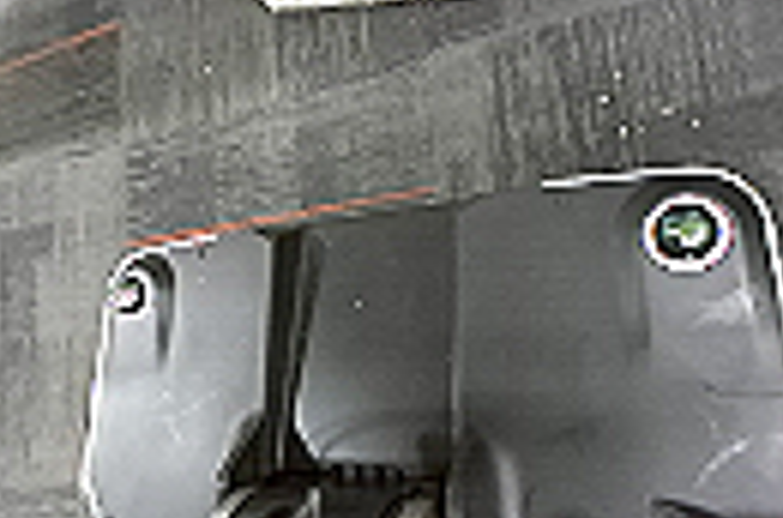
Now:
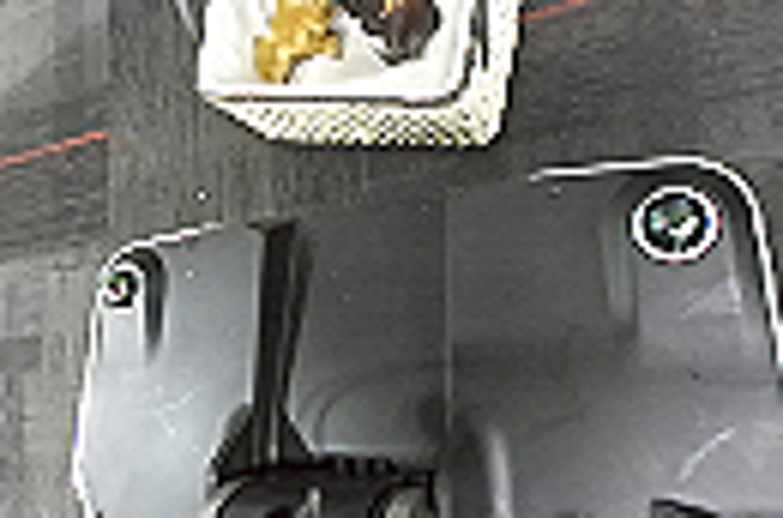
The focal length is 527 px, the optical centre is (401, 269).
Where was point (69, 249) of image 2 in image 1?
[80, 137]
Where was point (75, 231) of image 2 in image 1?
[85, 120]
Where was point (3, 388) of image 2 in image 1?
[14, 276]
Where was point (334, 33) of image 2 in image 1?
out of view
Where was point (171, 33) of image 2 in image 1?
out of view
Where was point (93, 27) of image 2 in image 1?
out of view
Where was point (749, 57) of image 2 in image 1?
out of view
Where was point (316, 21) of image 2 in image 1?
out of view
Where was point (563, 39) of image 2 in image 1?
out of view
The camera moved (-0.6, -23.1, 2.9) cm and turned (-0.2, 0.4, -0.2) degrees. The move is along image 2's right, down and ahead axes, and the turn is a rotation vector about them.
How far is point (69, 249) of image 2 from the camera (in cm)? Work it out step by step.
Match in image 1: (80, 137)
Lens distortion: small
Without the rotation = (80, 137) rotated by (0.2, -0.4, 0.2) degrees = (75, 133)
Disparity in y = 133 - 249 = -116 px
Pixels from centre = 133 - 269 = -136 px
Depth = (focal length · move down - pixels from centre · move ahead) / disparity = (527 · (-23.1) - (-136) · 2.9) / (-116) = (-12173.7 - (-394.4)) / (-116) = -11779.3 / (-116) = 101.5 cm
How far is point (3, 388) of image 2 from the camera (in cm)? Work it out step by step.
Match in image 1: (14, 276)
Lens distortion: small
Without the rotation = (14, 276) rotated by (0.2, -0.4, 0.2) degrees = (8, 273)
Disparity in y = 273 - 388 = -115 px
Pixels from centre = 273 - 269 = 4 px
Depth = (focal length · move down - pixels from centre · move ahead) / disparity = (527 · (-23.1) - 4 · 2.9) / (-115) = (-12173.7 - 11.6) / (-115) = -12185.3 / (-115) = 106.0 cm
